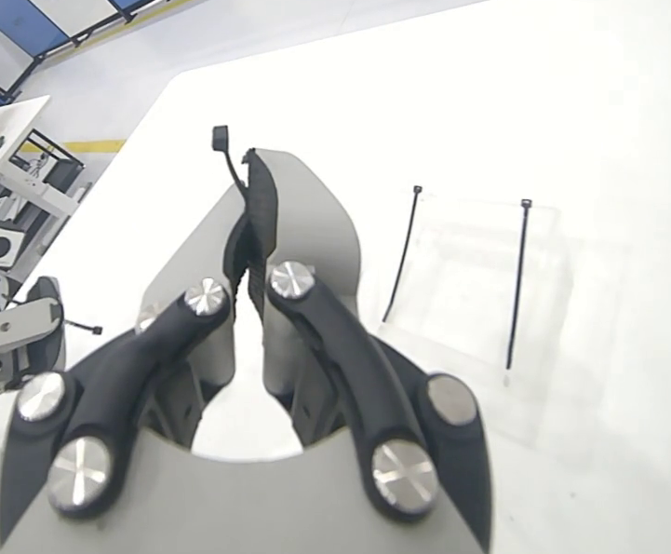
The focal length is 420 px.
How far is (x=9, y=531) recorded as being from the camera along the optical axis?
61 mm

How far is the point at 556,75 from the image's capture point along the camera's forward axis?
1.024ft

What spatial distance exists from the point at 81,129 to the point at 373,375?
3190 mm

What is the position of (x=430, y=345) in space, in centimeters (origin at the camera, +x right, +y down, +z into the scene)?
(5.7, 3.8, 28.9)

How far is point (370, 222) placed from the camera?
347 millimetres

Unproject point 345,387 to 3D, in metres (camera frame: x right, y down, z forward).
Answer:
(0.001, 0.017, 0.075)

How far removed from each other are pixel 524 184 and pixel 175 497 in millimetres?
294

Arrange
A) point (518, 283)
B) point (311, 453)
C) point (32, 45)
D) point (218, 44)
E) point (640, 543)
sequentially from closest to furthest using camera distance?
point (311, 453), point (640, 543), point (518, 283), point (218, 44), point (32, 45)

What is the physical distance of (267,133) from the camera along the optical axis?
1.502ft

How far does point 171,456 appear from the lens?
0.07 meters

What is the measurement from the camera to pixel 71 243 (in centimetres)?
58.4

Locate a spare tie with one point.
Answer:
(403, 257)

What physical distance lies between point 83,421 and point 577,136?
1.070 ft

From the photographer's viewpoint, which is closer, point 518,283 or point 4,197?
point 518,283

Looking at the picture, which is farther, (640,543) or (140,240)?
(140,240)

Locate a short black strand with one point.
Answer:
[85, 326]

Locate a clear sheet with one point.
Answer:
[476, 360]

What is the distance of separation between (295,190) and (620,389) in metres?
0.21

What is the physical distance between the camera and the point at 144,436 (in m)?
0.07

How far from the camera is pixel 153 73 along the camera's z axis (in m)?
2.33
